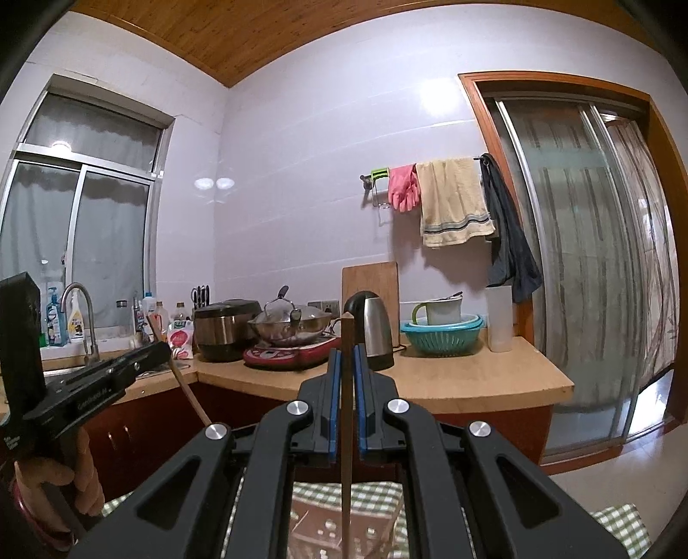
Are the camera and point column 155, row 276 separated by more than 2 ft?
Yes.
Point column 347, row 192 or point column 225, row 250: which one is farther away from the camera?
Point column 225, row 250.
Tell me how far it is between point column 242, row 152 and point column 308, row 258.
3.2 ft.
